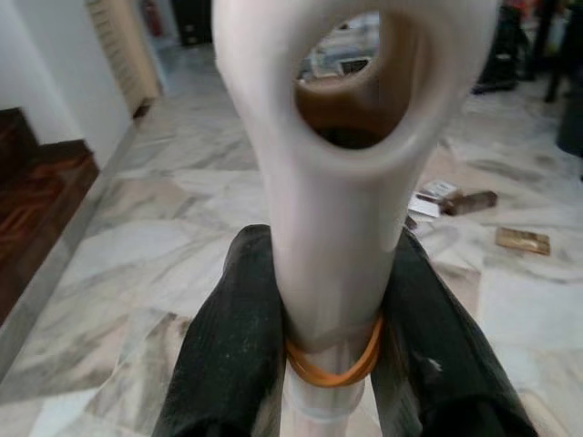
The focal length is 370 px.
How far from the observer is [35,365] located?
1.01m

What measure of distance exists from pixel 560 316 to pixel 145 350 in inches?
42.72

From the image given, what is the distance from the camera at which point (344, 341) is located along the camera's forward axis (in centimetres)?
6.9

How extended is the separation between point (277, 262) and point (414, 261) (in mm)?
27

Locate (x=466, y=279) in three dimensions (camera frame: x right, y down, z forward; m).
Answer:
(0.492, 0.180, 1.062)

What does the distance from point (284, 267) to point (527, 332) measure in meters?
1.07

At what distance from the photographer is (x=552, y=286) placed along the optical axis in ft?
3.32

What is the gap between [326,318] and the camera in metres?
0.07

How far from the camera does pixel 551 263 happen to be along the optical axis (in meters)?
1.07

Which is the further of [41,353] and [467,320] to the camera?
[41,353]

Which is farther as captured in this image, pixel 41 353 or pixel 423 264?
pixel 41 353

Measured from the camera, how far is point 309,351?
2.83 inches

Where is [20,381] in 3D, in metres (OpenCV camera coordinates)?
(-0.719, 0.430, 0.973)

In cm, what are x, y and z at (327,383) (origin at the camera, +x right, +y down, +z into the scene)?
(0.7, 3.4, 7.5)

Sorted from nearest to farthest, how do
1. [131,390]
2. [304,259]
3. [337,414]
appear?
1. [304,259]
2. [337,414]
3. [131,390]

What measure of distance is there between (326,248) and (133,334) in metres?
1.14

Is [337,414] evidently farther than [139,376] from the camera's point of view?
No

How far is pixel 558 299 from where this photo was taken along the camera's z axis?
97.7 cm

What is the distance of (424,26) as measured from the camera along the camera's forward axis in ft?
0.17

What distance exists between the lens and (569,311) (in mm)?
945

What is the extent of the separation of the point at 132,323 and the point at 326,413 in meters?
1.12

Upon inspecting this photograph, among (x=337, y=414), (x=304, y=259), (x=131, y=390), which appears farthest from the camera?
(x=131, y=390)

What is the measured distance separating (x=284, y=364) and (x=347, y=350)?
16 millimetres
